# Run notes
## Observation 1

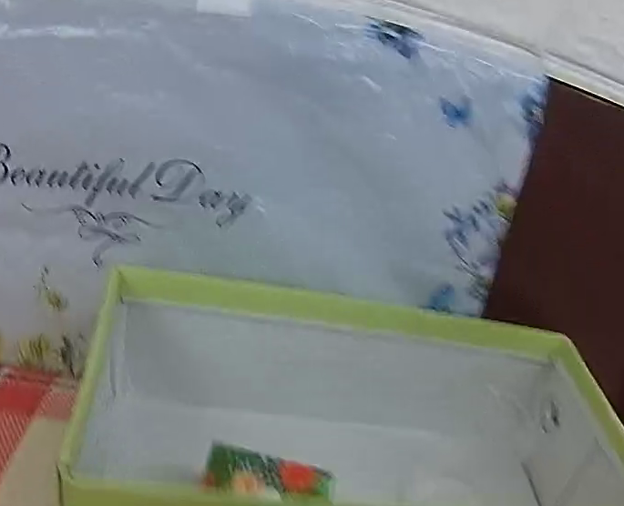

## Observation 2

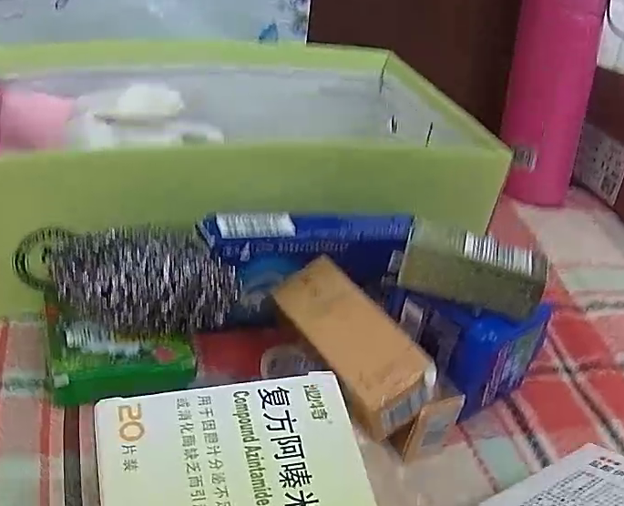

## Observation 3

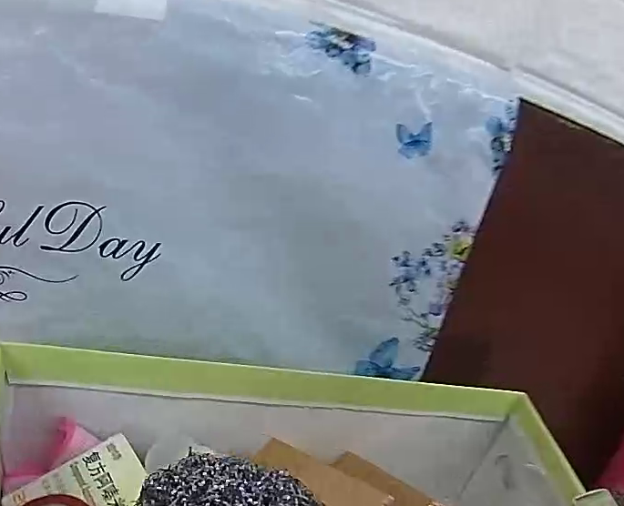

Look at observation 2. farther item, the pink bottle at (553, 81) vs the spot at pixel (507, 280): pink bottle at (553, 81)
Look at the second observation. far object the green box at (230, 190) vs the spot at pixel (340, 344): green box at (230, 190)
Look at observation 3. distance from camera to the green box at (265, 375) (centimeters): 31.3
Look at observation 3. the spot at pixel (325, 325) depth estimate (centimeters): 34.9
